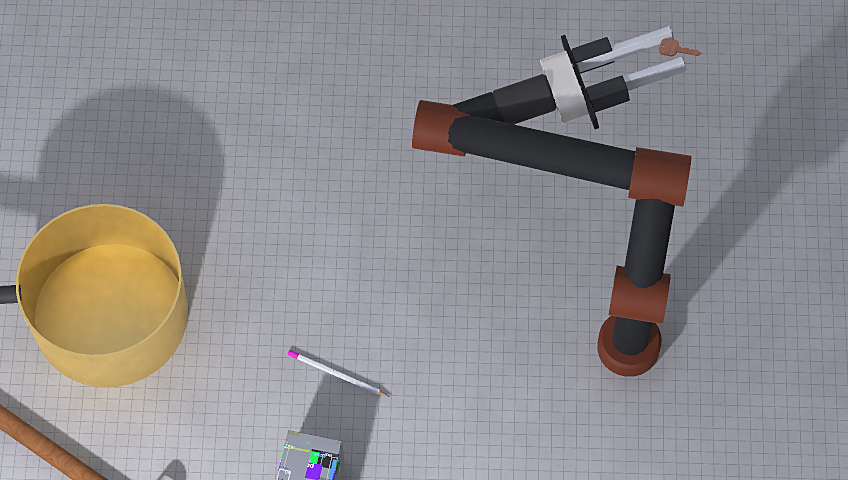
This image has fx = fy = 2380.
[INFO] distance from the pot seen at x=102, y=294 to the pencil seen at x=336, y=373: 0.3 m
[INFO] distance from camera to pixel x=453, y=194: 3.0 m
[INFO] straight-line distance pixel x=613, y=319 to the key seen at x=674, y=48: 0.3 m
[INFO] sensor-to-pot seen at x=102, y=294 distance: 3.0 m
